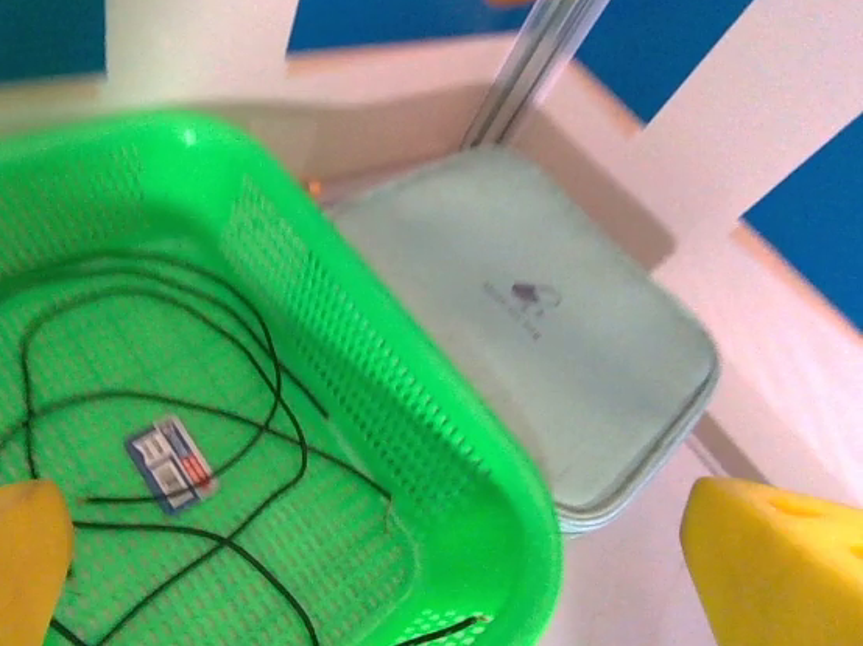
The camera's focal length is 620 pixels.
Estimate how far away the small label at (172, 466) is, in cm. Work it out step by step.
True span ≈ 5.2 cm
Opposite edges: (149, 430), (195, 502)
Span in pixels = √((195 − 149)² + (502 − 430)²) = 85 px
Depth = focal length × true span / span in pixels = 620 × 5.2 / 85 = 37.9 cm
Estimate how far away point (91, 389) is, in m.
0.372
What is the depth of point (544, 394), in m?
0.370
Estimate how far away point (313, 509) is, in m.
0.372
